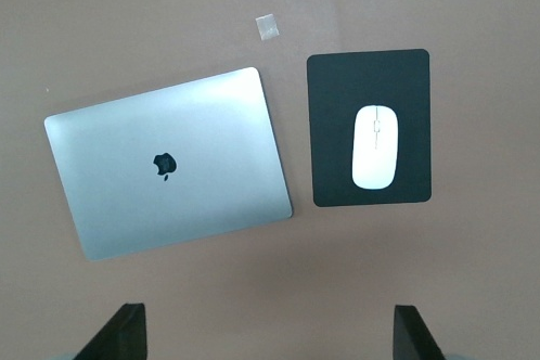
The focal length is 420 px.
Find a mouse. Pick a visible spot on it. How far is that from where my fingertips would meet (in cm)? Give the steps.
Where the fingertips would meet: pixel (270, 315), depth: about 16.4 cm
Mouse: pixel (374, 152), depth: about 56.9 cm
Forward = object depth - fingertip depth = 56.9 - 16.4 = 40.5 cm
Right of the fingertips: about 11.5 cm
Down from the fingertips: about -6.8 cm
Straight-line distance = sqrt(forward^2 + right^2 + down^2) = sqrt(40.5^2 + 11.5^2 + (-6.8)^2) = 42.6 cm
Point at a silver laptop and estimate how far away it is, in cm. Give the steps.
Pixel: (165, 167)
Edge pixels: (65, 192), (274, 141)
Span in the image = sqrt((274 - 65)^2 + (192 - 141)^2) = 215 px
True span: about 30.0 cm
Depth = focal length * true span / span in the image = 420 * 30.0 / 215 = 58.6 cm
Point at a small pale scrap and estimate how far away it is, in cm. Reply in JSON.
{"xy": [266, 22], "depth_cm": 55.3}
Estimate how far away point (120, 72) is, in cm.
56.8
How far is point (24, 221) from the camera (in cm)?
60.2
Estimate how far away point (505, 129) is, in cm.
56.4
